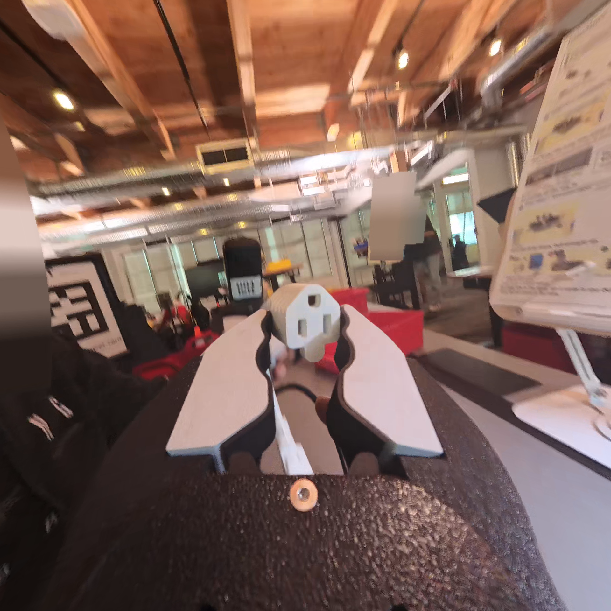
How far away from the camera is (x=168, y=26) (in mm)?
2287

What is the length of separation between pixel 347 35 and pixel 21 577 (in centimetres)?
413.5

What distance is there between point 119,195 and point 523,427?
458.3 cm

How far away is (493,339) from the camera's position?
2350mm

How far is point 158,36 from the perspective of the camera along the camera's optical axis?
241.1cm

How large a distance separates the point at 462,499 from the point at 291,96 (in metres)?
4.452

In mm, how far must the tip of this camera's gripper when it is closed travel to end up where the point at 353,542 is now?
112

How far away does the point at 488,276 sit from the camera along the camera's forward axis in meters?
1.856

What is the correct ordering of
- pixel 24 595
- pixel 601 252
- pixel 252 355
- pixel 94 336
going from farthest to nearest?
pixel 94 336 > pixel 601 252 > pixel 24 595 > pixel 252 355

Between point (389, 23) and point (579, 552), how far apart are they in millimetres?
4149

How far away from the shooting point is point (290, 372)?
76.0 cm

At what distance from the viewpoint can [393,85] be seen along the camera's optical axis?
3.306 metres

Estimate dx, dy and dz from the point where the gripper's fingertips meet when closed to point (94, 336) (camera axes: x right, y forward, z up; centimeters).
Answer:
(-56.7, 54.5, -8.8)

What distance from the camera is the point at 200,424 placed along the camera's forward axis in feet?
0.220

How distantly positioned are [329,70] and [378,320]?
378.1cm

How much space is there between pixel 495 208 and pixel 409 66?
9.846 feet

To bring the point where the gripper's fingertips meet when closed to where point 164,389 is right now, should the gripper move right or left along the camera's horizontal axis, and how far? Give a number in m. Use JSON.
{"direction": "left", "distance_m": 0.040}

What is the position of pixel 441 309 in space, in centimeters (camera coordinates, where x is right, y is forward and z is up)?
(213.8, 402.8, -6.8)

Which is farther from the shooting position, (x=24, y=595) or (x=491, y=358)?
(x=491, y=358)

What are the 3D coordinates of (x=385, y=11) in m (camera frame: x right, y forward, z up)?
(0.701, 2.237, 2.562)

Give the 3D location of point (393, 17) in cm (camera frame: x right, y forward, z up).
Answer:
(92.2, 268.7, 301.4)

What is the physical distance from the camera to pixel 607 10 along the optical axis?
35.4 cm

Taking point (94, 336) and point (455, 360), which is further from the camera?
point (94, 336)

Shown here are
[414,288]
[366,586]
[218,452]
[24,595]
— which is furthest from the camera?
[414,288]

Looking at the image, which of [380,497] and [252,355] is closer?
[380,497]

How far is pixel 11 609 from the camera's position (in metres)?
0.223

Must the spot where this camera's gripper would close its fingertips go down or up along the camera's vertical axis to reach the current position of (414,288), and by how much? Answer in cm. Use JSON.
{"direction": "up", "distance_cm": 23.4}
